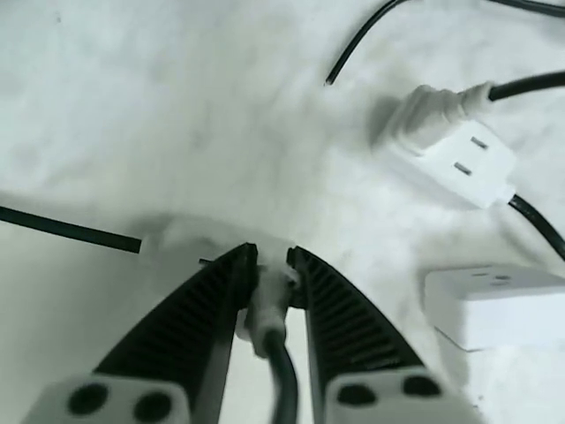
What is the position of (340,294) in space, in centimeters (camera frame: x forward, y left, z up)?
(11.3, -1.4, -2.3)

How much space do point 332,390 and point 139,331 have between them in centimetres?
4.7

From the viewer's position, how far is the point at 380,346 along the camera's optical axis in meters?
0.093

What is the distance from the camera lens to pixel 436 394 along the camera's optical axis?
7.7 centimetres

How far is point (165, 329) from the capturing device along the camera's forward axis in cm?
9.6

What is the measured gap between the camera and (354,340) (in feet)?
0.313

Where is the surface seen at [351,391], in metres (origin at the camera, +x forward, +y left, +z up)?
(0.077, -0.012, -0.035)

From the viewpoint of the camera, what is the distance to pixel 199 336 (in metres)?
0.095

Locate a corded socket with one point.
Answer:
(459,150)

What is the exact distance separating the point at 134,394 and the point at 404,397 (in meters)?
0.050

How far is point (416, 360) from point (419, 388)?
0.012m

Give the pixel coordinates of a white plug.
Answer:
(263, 305)

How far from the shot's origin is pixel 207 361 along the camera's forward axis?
8.8 centimetres

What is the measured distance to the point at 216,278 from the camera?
118mm

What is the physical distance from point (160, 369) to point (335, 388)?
3.7 centimetres

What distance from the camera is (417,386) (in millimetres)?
78

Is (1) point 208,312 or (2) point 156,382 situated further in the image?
(1) point 208,312

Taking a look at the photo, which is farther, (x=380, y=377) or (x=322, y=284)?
(x=322, y=284)
